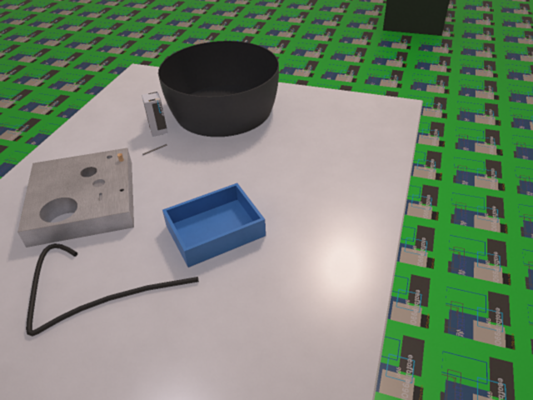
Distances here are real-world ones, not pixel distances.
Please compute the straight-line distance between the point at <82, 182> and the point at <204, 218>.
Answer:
19.5 cm
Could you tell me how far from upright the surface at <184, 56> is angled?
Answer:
3 degrees
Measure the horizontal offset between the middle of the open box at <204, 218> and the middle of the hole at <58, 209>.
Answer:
22.0 cm
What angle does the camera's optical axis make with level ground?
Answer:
42 degrees
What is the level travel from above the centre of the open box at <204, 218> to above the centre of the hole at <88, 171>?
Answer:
22.5 cm
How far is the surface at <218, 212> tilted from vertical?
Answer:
90 degrees
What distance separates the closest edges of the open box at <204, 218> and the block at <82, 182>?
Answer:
4.6 cm
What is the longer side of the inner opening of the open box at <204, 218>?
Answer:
10.7 cm
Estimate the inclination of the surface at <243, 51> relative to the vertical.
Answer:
3 degrees
